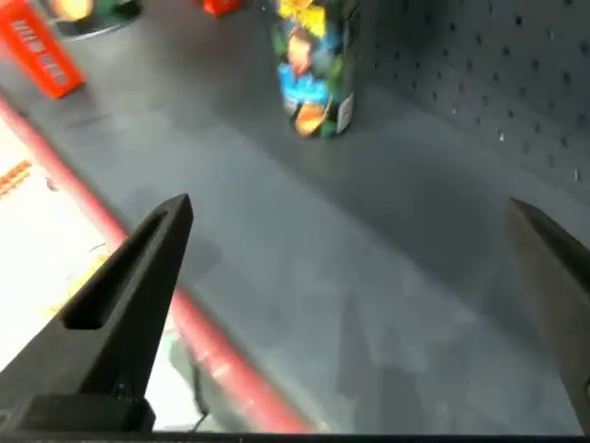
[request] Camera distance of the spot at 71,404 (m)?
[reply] 0.063
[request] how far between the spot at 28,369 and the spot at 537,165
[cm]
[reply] 41.6
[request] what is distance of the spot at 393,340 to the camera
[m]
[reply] 0.306
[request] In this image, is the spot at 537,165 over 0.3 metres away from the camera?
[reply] yes
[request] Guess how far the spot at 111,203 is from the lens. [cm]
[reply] 39.1
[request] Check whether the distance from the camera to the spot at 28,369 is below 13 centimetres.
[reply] yes
